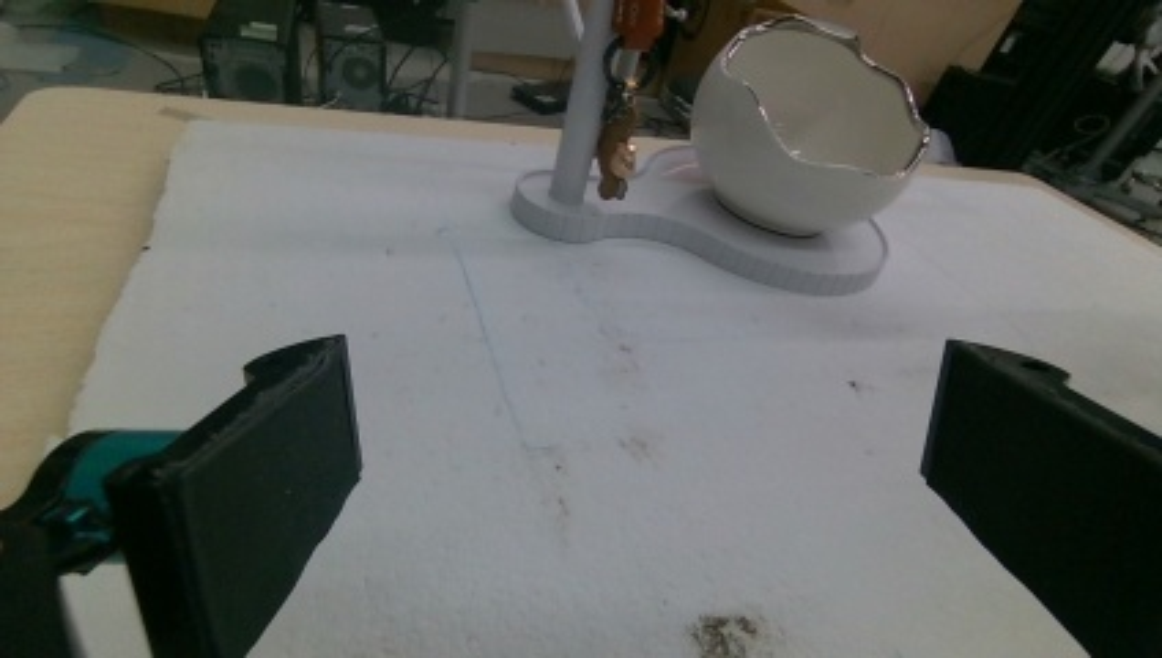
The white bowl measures 12.4 cm across.
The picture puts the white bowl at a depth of 40.1 cm.
